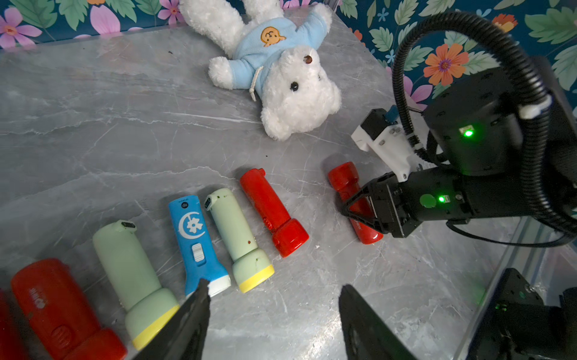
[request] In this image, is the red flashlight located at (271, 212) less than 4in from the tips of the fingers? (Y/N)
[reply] N.
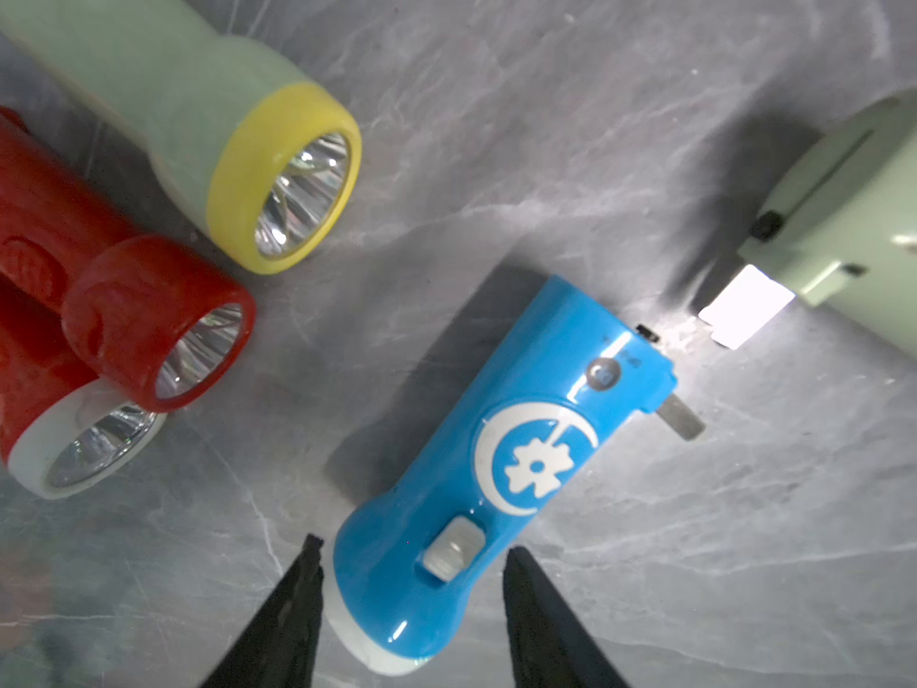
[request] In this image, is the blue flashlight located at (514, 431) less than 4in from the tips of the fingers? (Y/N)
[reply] Y.
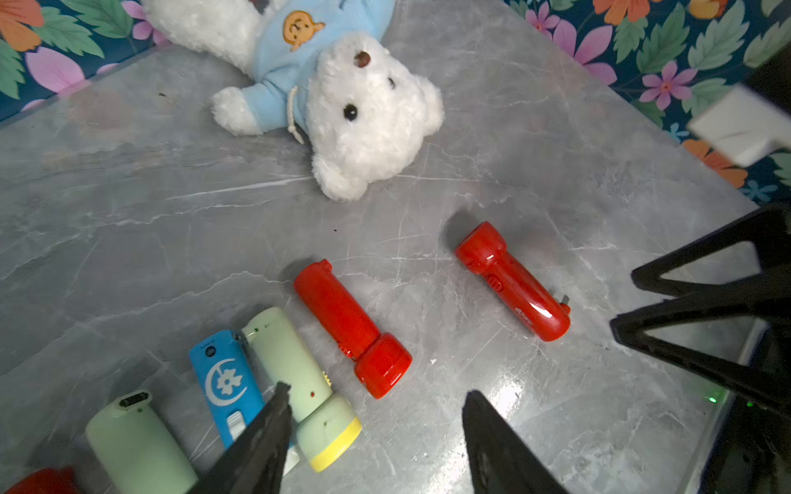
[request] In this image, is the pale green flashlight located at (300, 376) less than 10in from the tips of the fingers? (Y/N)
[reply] Y.
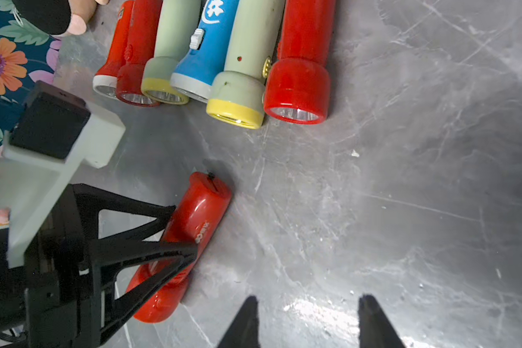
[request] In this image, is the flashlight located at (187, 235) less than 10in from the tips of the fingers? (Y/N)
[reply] Y.
